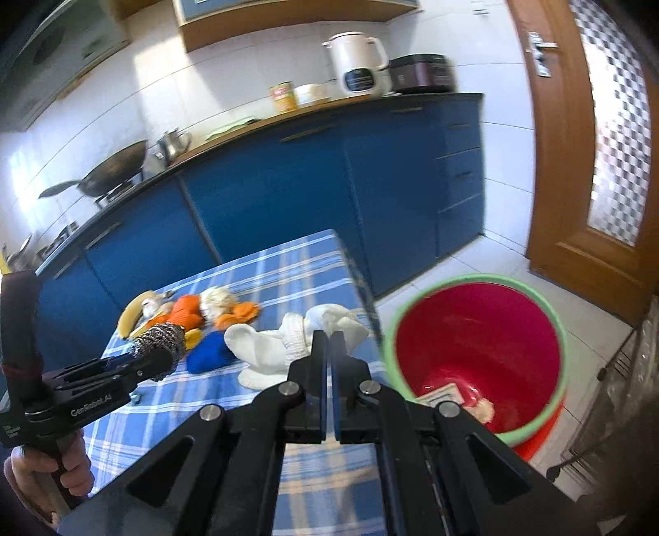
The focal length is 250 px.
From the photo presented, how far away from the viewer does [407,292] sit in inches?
42.38

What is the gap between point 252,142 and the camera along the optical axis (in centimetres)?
58.6

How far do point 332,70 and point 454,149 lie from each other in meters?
0.725

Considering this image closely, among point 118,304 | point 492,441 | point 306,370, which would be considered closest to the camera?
point 492,441

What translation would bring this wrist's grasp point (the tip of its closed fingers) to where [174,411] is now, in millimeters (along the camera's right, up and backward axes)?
(-191, -136, -108)

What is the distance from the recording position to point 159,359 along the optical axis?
0.553 feet

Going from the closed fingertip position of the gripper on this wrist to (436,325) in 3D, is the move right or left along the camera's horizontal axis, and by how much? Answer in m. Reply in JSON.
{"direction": "right", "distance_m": 0.167}

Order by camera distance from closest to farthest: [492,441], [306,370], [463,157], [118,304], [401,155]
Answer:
1. [492,441]
2. [306,370]
3. [118,304]
4. [401,155]
5. [463,157]

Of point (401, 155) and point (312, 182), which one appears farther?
point (401, 155)

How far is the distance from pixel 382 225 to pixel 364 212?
0.100m

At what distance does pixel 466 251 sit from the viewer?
46.10 inches

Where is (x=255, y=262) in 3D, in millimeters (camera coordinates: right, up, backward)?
(-144, 21, -489)

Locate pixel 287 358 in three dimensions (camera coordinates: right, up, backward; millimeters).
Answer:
(-23, -48, -134)

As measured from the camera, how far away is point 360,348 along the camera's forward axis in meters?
0.265

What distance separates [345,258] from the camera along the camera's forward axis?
1.393 feet

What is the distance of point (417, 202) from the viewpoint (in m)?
0.920

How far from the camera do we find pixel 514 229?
40.29 inches

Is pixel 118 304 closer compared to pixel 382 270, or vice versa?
pixel 118 304

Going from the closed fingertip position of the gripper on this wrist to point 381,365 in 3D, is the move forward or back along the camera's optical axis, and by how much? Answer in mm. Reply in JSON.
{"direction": "forward", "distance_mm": 110}

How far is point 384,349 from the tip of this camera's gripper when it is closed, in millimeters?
155

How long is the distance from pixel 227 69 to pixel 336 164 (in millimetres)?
758

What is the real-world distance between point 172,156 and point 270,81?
22.10 inches

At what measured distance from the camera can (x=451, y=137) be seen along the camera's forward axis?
0.848 m

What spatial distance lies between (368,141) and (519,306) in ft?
2.141

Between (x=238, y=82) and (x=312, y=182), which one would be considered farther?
(x=238, y=82)

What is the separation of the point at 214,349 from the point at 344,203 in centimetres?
63.3

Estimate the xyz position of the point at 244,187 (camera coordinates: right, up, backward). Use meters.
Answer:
(-0.227, 0.232, -0.635)
